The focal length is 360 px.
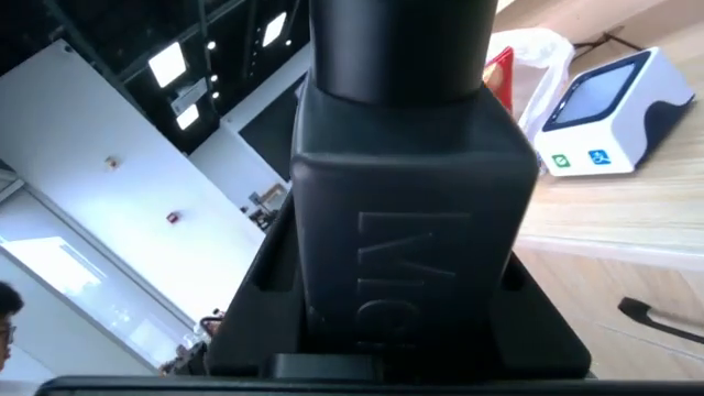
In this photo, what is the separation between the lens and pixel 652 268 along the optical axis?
0.27 m

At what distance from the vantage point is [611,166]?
1.116 ft

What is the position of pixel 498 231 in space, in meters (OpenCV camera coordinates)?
(0.024, 0.005, 0.057)

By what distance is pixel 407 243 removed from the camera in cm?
5.9

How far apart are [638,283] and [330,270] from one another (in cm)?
34.0

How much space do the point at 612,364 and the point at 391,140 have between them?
594 millimetres

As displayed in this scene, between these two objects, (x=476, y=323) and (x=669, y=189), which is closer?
(x=476, y=323)

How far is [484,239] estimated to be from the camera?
58 millimetres

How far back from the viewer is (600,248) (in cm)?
30.3

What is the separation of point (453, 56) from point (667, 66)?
0.41 metres

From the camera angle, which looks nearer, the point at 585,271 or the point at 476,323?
the point at 476,323

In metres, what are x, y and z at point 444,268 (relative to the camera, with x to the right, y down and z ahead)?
(0.016, 0.012, 0.062)

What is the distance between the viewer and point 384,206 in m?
0.05

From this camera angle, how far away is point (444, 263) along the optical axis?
0.06m

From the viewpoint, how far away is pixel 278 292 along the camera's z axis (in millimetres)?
78

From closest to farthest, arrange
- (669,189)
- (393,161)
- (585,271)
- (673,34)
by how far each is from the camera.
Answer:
(393,161)
(669,189)
(585,271)
(673,34)

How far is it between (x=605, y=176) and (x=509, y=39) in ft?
0.88

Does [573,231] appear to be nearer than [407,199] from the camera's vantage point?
No

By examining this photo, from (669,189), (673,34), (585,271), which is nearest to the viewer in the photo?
(669,189)

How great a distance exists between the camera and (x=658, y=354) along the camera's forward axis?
1.188ft

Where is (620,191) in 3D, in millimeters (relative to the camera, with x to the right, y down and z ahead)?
(246, -7, 326)

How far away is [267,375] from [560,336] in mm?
56
